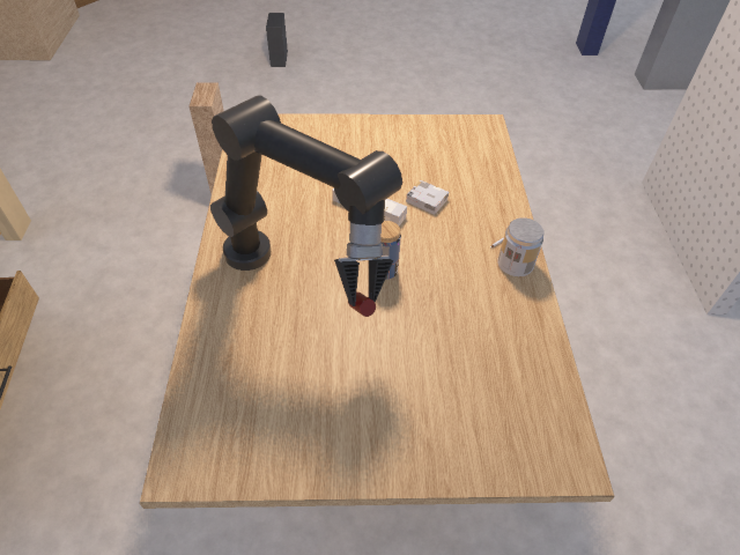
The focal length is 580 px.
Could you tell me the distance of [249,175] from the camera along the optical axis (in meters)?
1.15

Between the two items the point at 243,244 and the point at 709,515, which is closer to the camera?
the point at 243,244

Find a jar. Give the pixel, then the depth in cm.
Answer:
[520, 246], 131.9 cm

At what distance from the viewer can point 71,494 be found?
176.3 cm

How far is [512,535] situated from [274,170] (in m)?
1.27

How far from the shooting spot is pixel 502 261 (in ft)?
4.56

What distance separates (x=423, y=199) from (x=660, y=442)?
1170 millimetres

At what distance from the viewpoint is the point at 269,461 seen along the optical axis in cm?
108.8

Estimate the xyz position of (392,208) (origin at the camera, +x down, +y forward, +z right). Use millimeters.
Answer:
(-177, 1489, 58)

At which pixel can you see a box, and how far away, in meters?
(427, 197), 1.536 meters

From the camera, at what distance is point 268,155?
1.06 meters

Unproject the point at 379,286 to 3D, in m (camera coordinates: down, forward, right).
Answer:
(0.017, 1.114, 0.019)

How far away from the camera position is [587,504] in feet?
5.81

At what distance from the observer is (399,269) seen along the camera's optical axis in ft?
4.61

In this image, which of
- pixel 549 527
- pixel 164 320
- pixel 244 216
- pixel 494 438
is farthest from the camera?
pixel 164 320

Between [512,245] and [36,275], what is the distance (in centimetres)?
193.9

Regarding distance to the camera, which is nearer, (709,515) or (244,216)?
(244,216)

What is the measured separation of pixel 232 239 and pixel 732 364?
1.85 meters

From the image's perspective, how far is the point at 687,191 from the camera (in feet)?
7.80
